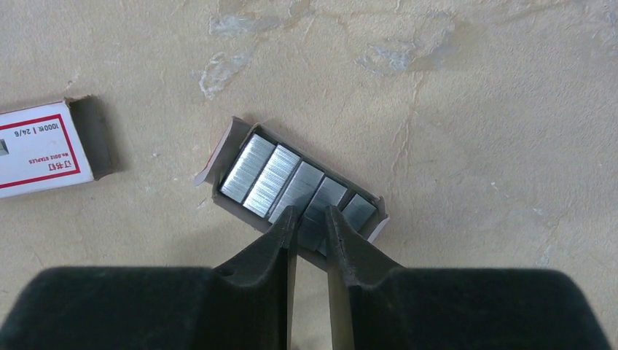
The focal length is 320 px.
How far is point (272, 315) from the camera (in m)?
0.065
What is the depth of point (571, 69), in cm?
14.6
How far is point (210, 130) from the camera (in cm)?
15.4
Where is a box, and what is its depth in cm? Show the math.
Pixel: (55, 153)
Edge pixels: (41, 106), (57, 187)
Size in pixels = sqrt((57 - 41)^2 + (187 - 106)^2) = 83 px
Real size ≈ 3.6 cm
Distance = focal length * real size / size in pixels = 320 * 3.6 / 83 = 13.9 cm
